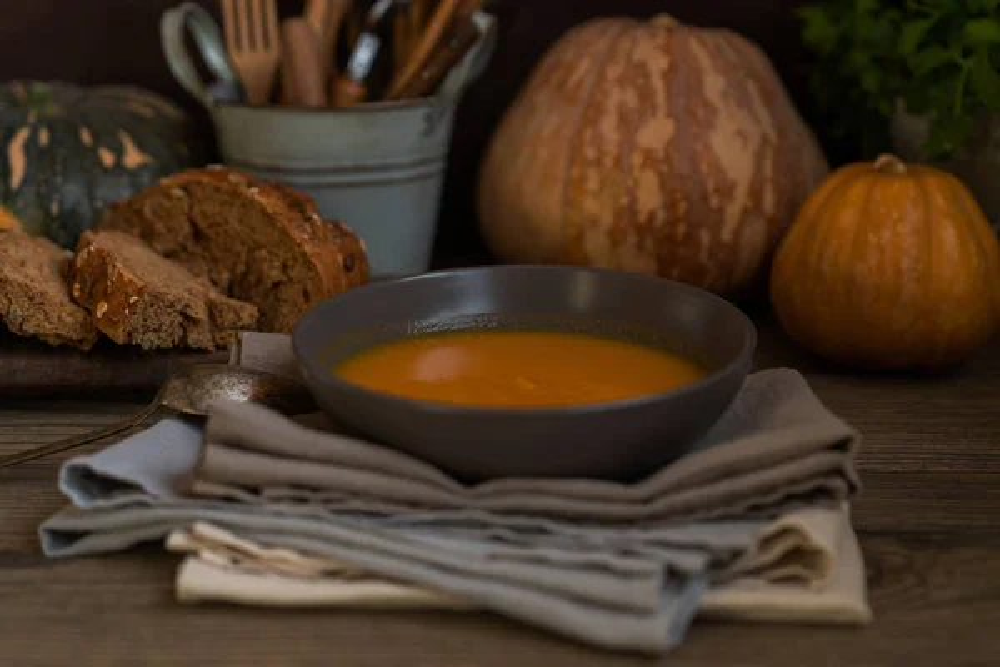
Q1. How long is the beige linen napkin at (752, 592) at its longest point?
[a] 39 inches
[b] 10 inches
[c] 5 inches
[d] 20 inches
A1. b

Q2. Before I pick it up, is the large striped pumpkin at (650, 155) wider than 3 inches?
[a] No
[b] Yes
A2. b

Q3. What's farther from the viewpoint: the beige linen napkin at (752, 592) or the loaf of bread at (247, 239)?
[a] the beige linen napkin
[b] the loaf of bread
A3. b

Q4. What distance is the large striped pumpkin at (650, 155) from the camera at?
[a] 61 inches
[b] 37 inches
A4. b

